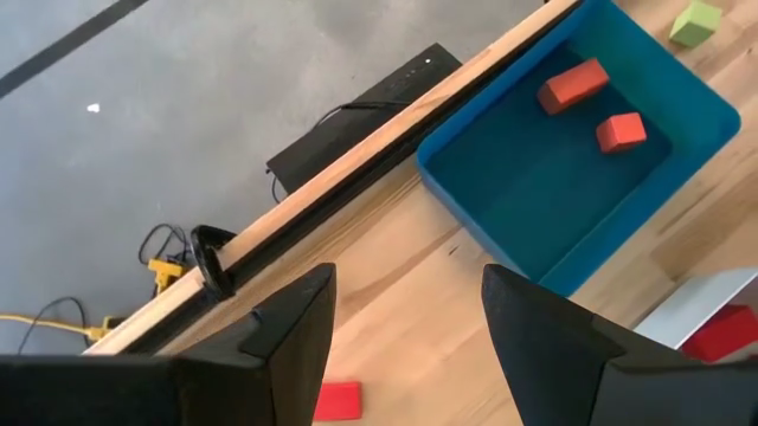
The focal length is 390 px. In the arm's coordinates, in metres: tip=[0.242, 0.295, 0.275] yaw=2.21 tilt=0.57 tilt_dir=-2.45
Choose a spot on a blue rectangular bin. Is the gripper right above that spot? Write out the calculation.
Blue rectangular bin: at (551, 200)
Where the gripper would land: (403, 296)
Error right in the image ≈ 0.157 m
Error up in the image ≈ 0.097 m
Image right, in the arm's axes = (cos(yaw), sin(yaw)) = (cos(2.21), sin(2.21)) = (-0.597, 0.803)
Image up, in the arm's axes = (-sin(yaw), cos(yaw)) = (-0.803, -0.597)
Move = error right × image right + error up × image up = 0.157 × (-0.597, 0.803) + 0.097 × (-0.803, -0.597) = (-0.172, 0.068) m
Goal = tip + move = (0.242, 0.295) + (-0.172, 0.068) = (0.070, 0.363) m
Length of the move = √((-0.172)² + 0.068²) = 0.185 m
Lined up (within 0.02 m)? 0.185 ≥ 0.02, so no
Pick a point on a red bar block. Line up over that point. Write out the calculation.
Red bar block: at (622, 135)
Where the gripper would land: (403, 296)
Error right in the image ≈ 0.223 m
Error up in the image ≈ 0.156 m
Image right, in the arm's axes = (cos(yaw), sin(yaw)) = (cos(2.21), sin(2.21)) = (-0.597, 0.803)
Image up, in the arm's axes = (-sin(yaw), cos(yaw)) = (-0.803, -0.597)
Move = error right × image right + error up × image up = 0.223 × (-0.597, 0.803) + 0.156 × (-0.803, -0.597) = (-0.258, 0.086) m
Goal = tip + move = (0.242, 0.295) + (-0.258, 0.086) = (-0.016, 0.381) m
Length of the move = √((-0.258)² + 0.086²) = 0.272 m
Lined up before the move (within 0.02 m)? 0.272 ≥ 0.02, so no
